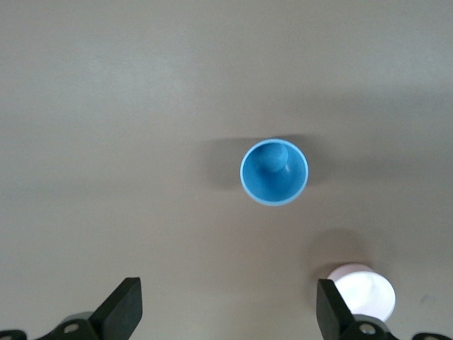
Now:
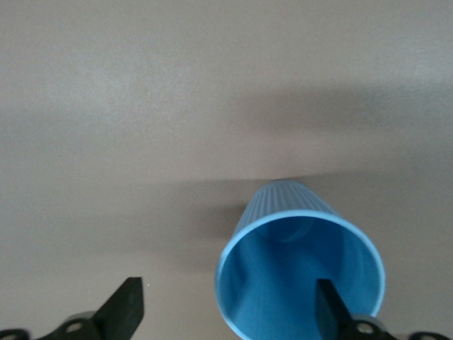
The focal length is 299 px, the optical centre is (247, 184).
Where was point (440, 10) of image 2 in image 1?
[346, 55]
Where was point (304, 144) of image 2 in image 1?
[280, 121]
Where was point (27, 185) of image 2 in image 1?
[134, 143]
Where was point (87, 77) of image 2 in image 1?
[170, 87]
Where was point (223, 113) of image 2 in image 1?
[239, 105]
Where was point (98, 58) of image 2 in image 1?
[176, 77]
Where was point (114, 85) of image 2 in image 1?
[184, 91]
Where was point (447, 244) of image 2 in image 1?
[358, 176]
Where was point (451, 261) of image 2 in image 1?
[361, 186]
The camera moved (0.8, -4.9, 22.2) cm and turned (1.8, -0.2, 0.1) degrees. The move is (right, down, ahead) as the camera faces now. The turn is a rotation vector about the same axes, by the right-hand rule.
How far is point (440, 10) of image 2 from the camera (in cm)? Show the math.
Match in image 1: (346, 55)
Lens distortion: small
Corrected for the turn = (346, 55) rotated by (-1.8, 0.2, -0.1) degrees = (346, 66)
Shift in x = 346 − 440 = -94 px
Pixels from centre = 346 − 247 = 99 px
Depth = (focal length × move right − pixels from centre × move ahead) / shift = (299 × 0.8 − 99 × 22.2) / (-94) = (239.2 − 2197.8) / (-94) = -1958.6 / (-94) = 20.8 cm
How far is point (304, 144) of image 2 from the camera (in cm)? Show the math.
Match in image 1: (280, 121)
Lens distortion: small
Corrected for the turn = (280, 121) rotated by (-1.8, 0.2, -0.1) degrees = (281, 131)
Shift in x = 281 − 304 = -23 px
Pixels from centre = 281 − 247 = 34 px
Depth = (focal length × move right − pixels from centre × move ahead) / shift = (299 × 0.8 − 34 × 22.2) / (-23) = (239.2 − 754.8) / (-23) = -515.6 / (-23) = 22.4 cm
